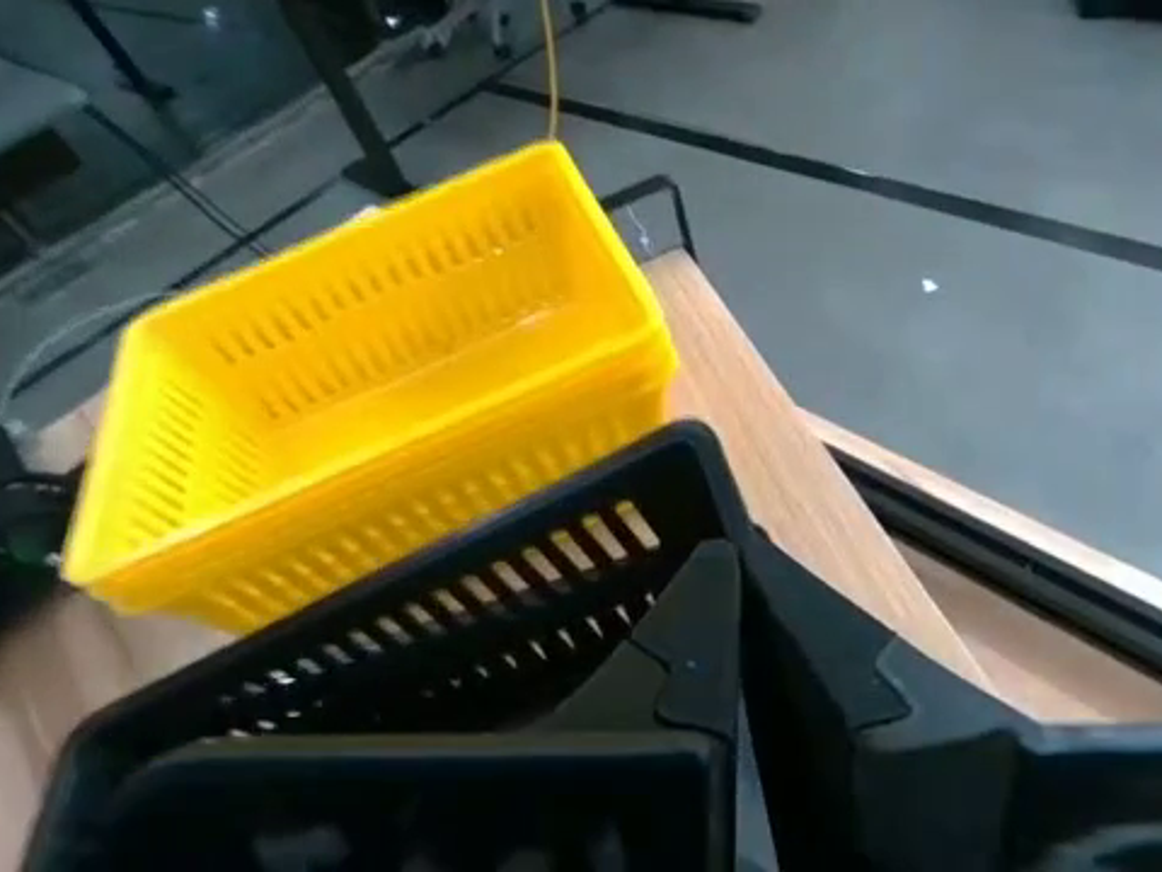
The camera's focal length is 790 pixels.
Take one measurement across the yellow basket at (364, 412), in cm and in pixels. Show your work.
Real size ≈ 15.4 cm
Opposite edges: (68, 536), (632, 258)
Apparent size = √((632 - 68)² + (536 - 258)²) = 629 px
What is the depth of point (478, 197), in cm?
26.7
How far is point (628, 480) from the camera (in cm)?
17.0
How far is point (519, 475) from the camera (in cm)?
20.9
